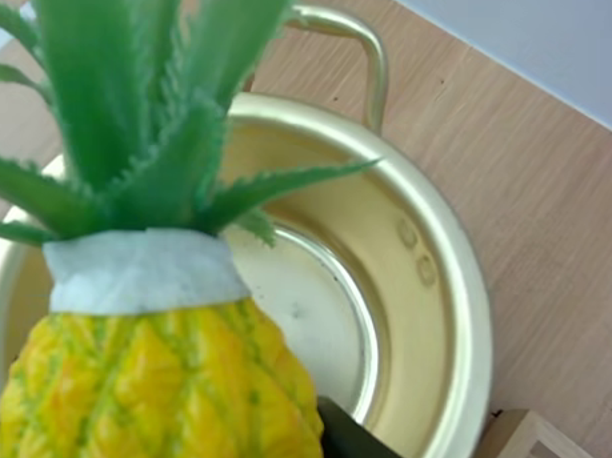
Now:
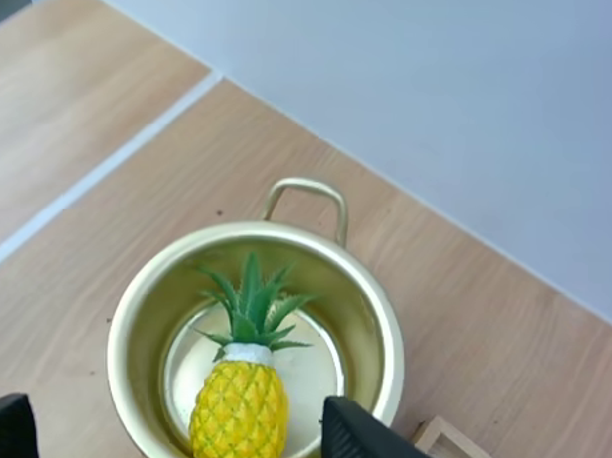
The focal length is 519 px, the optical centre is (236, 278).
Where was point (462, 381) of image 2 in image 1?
[559, 345]
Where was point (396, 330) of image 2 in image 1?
[480, 286]
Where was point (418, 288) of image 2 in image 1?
[490, 198]
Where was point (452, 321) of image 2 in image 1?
[545, 249]
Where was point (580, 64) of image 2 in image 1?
out of view
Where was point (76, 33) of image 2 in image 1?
out of view
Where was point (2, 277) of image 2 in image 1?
out of view
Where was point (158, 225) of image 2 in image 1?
hidden
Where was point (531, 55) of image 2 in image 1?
out of view
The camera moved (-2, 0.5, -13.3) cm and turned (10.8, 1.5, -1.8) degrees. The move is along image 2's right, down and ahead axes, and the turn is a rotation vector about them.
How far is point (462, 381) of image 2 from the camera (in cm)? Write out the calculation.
Match in image 1: (559, 345)
Lens distortion: small
Without the rotation = (559, 345) rotated by (-10.8, -1.5, 1.8) degrees = (551, 457)
Parallax in x = 551 - 462 = 89 px
Pixels from centre = 551 - 236 = 315 px
Depth = (focal length · move right - pixels from centre · move ahead) / parallax = (519 · (-2) - 315 · (-13.3)) / 89 = (-1038 - (-4189.5)) / 89 = 3151.5 / 89 = 35.4 cm
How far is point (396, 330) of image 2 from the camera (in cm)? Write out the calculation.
Match in image 1: (480, 286)
Lens distortion: small
Without the rotation = (480, 286) rotated by (-10.8, -1.5, 1.8) degrees = (467, 392)
Parallax in x = 467 - 396 = 71 px
Pixels from centre = 467 - 236 = 231 px
Depth = (focal length · move right - pixels from centre · move ahead) / parallax = (519 · (-2) - 231 · (-13.3)) / 71 = (-1038 - (-3072.3)) / 71 = 2034.3 / 71 = 28.7 cm
